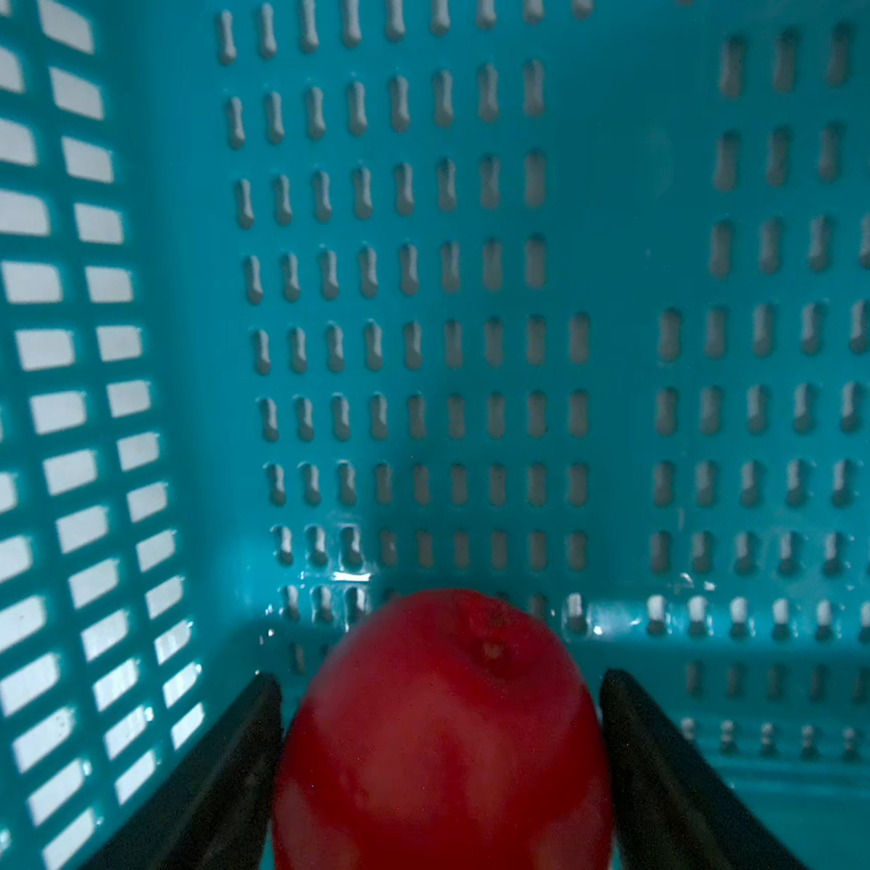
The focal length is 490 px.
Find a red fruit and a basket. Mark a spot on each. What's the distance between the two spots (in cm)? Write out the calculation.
Red fruit: at (446, 759), depth ~ 7.0 cm
Basket: at (238, 318), depth ~ 11.1 cm
Offset in the image plane ~ 8.2 cm
Depth offset = 11.1 - 7.0 = 4.1 cm
Distance = sqrt(offset in the image plane**2 + depth offset**2) = sqrt(8.2**2 + 4.1**2) = 9.2 cm
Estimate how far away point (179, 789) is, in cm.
7.0
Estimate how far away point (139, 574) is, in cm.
10.4
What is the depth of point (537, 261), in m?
0.103
